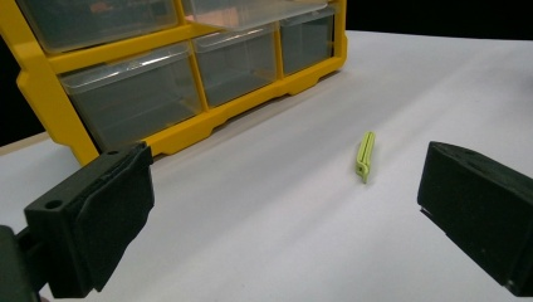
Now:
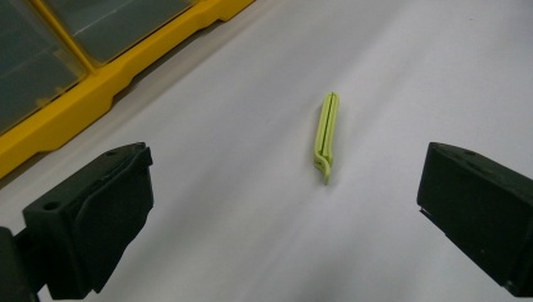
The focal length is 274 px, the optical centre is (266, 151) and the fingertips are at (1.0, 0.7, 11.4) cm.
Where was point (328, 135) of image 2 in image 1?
[367, 152]
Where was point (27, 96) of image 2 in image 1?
[161, 120]
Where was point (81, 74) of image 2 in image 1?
[198, 111]
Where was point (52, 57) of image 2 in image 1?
[178, 103]
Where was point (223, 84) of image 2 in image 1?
[289, 128]
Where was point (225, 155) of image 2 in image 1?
[290, 164]
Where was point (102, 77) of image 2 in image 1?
[210, 114]
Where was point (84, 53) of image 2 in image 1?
[206, 99]
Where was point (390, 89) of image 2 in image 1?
[413, 135]
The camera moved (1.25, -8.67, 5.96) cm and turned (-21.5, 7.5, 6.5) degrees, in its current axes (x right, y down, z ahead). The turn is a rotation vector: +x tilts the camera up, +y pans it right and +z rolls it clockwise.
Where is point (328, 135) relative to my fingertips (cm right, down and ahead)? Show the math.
Same point in image 1: (367, 152)
Lens distortion: small
Without the rotation = (367, 152) rotated by (21.5, -7.5, -6.5) degrees = (327, 36)
Shift in y = 36 - 135 = -99 px
Pixels from centre = 36 - 151 = -115 px
Depth = (focal length · move down - pixels from centre · move ahead) / shift = (274 · (-8.67) - (-115) · 5.96) / (-99) = (-2375.58 - (-685.4)) / (-99) = -1690.18 / (-99) = 17.1 cm
Right of the camera = (x - centre x) · depth / focal length = (328 - 266) · 17.1 / 274 = 3.9 cm
Down from the camera = (y - centre y) · depth / focal length = (135 - 151) · 17.1 / 274 = -1.0 cm
Offset = (right, down, depth) - fingertips = (3.9, -1.0, 17.1) - (1.0, 0.7, 11.4) = (2.9, -1.7, 5.7) cm
If I closed now, would that point be between the fingertips? no
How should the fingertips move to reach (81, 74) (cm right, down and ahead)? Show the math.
Same point in image 1: (198, 111)
Lens distortion: small
Without the rotation = (198, 111) rotated by (21.5, -7.5, -6.5) degrees = (134, 2)
Shift in y = 2 - 74 = -72 px
Pixels from centre = 2 - 151 = -149 px
Depth = (focal length · move down - pixels from centre · move ahead) / shift = (274 · (-8.67) - (-149) · 5.96) / (-72) = (-2375.58 - (-888.04)) / (-72) = -1487.54 / (-72) = 20.7 cm
Right of the camera ≈ -14.2 cm
Down from the camera ≈ -5.8 cm
Offset = (right, down, depth) - fingertips = (-14.2, -5.8, 20.7) - (1.0, 0.7, 11.4) = (-15.2, -6.5, 9.3) cm
If I closed now, would that point be between the fingertips? no
